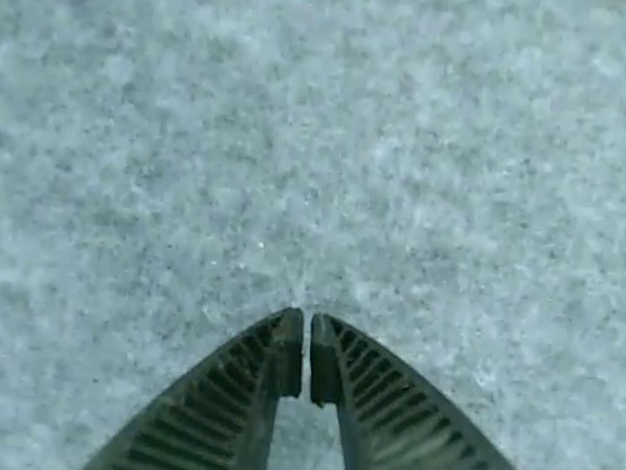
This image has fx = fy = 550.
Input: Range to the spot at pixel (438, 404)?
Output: Roughly 9.3 centimetres.
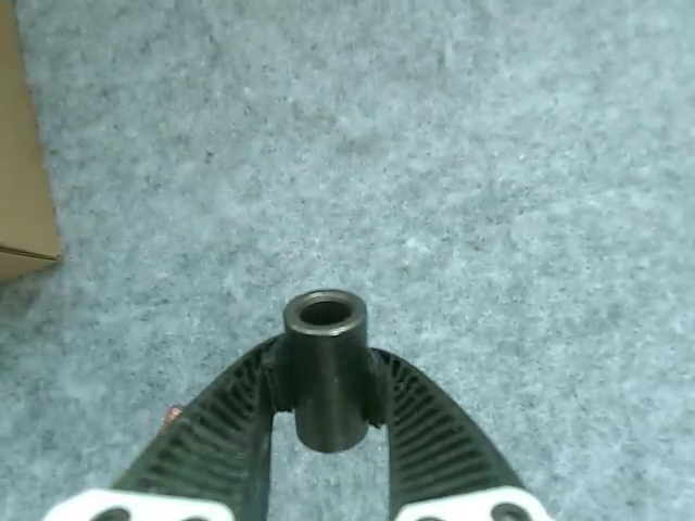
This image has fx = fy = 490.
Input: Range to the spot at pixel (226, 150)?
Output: Roughly 18.0 centimetres.
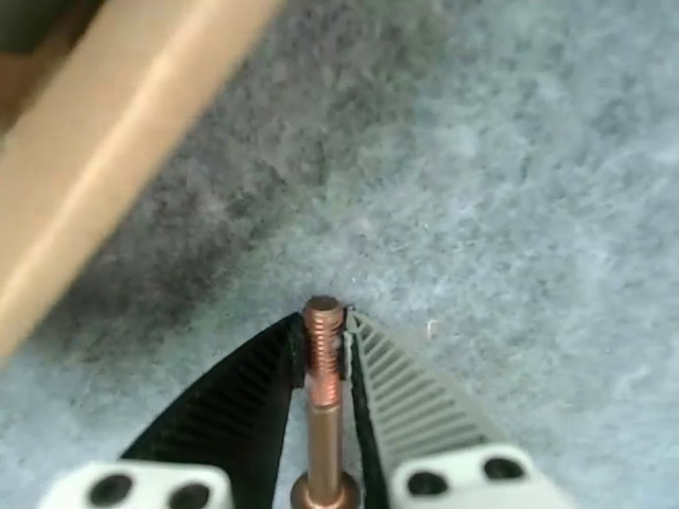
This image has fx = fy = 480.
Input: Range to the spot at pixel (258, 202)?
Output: Roughly 10.1 centimetres.
